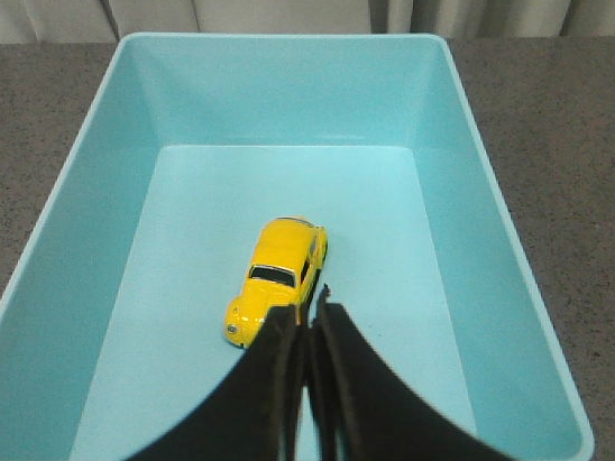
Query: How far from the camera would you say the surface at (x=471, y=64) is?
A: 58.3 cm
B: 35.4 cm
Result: A
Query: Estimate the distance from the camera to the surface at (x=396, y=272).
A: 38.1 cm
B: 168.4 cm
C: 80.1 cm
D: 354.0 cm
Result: A
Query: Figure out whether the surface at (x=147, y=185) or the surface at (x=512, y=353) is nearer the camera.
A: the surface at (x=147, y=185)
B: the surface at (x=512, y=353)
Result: B
